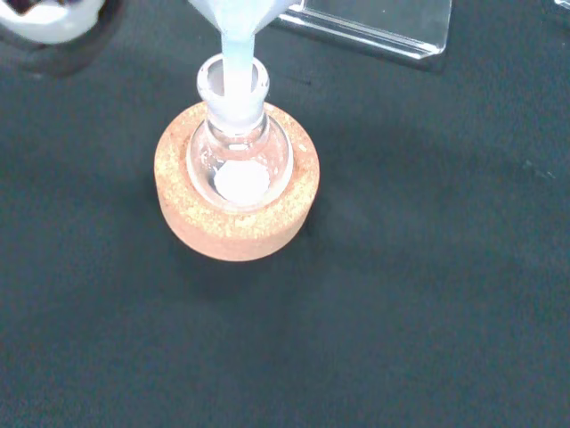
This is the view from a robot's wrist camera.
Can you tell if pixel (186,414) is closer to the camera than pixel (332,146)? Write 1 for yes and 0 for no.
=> 1
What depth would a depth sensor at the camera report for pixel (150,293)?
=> 10.2 inches
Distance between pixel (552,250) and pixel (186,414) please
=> 8.3 inches
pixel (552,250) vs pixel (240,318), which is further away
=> pixel (552,250)
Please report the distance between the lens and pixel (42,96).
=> 11.5 inches
